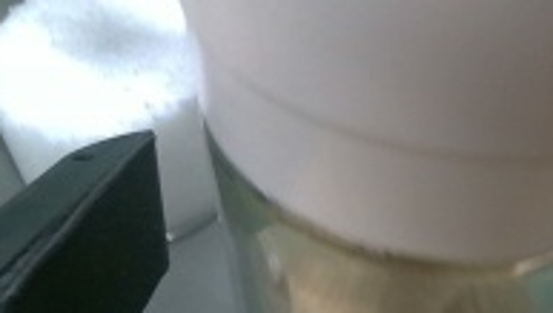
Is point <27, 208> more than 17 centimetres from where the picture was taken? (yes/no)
No
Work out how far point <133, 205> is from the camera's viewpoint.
About 8.9 centimetres
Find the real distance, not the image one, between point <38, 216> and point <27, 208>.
About 0.3 centimetres
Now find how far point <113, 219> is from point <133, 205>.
About 0.5 centimetres
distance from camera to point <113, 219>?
About 8.4 centimetres
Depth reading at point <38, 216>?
About 7.6 centimetres
